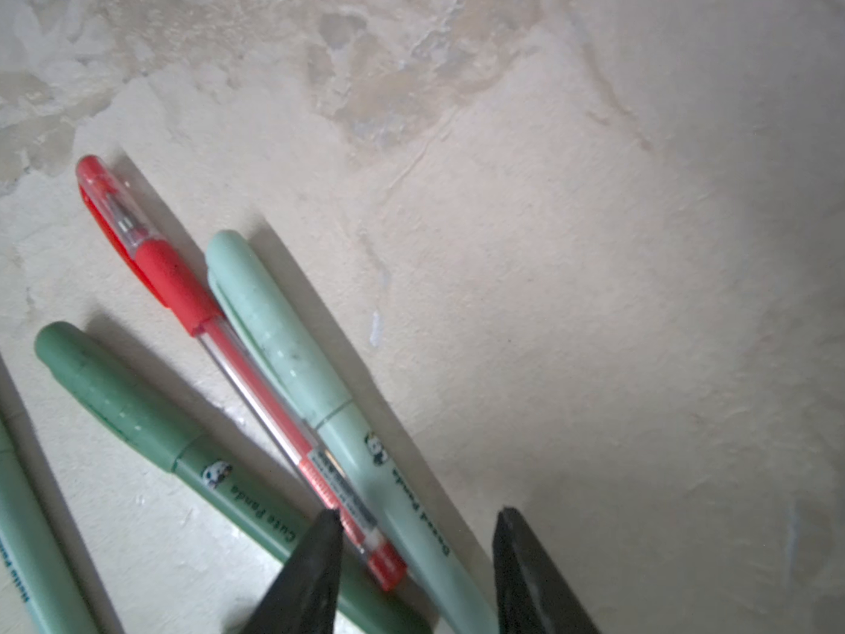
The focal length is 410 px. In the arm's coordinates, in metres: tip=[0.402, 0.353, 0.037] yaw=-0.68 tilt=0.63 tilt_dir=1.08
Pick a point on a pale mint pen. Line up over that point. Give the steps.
Pale mint pen: pixel (290, 358)
Going straight down, the gripper lands at: (419, 524)
Offset right in the picture ≈ -0.034 m
Offset up in the picture ≈ 0.039 m
Picture right, in the arm's axes = (cos(yaw), sin(yaw)) = (cos(-0.68), sin(-0.68)) = (0.778, -0.629)
Picture up, in the arm's axes = (-sin(yaw), cos(yaw)) = (0.629, 0.778)
Move = offset right × picture right + offset up × picture up = -0.034 × (0.778, -0.629) + 0.039 × (0.629, 0.778) = (-0.002, 0.052) m
Target = tip + move = (0.402, 0.353) + (-0.002, 0.052) = (0.400, 0.405) m
Length of the move = √((-0.002)² + 0.052²) = 0.052 m
Already lined up (within 0.02 m)? 0.052 ≥ 0.02, so no
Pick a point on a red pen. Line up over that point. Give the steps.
Red pen: pixel (145, 249)
Going straight down, the gripper lands at: (419, 524)
Offset right in the picture ≈ -0.081 m
Offset up in the picture ≈ 0.070 m
Picture right, in the arm's axes = (cos(yaw), sin(yaw)) = (cos(-0.68), sin(-0.68)) = (0.778, -0.629)
Picture up, in the arm's axes = (-sin(yaw), cos(yaw)) = (0.629, 0.778)
Move = offset right × picture right + offset up × picture up = -0.081 × (0.778, -0.629) + 0.070 × (0.629, 0.778) = (-0.019, 0.105) m
Target = tip + move = (0.402, 0.353) + (-0.019, 0.105) = (0.383, 0.458) m
Length of the move = √((-0.019)² + 0.105²) = 0.107 m
Already lined up (within 0.02 m)? 0.107 ≥ 0.02, so no
